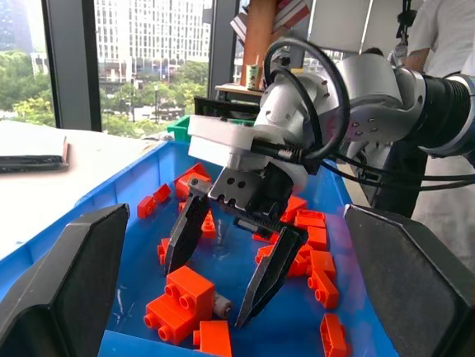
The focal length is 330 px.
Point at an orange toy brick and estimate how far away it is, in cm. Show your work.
Pixel: (212, 339)
Endpoints: (193, 339), (229, 339)
Apparent size = 229 − 193 = 36 px
Physical size ≈ 2.3 cm
Distance from the camera = focal length × physical size ÷ apparent size = 330 × 2.3 ÷ 36 = 21.1 cm
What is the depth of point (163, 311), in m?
0.222
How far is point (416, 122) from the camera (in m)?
0.273
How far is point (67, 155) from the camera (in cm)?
60.7
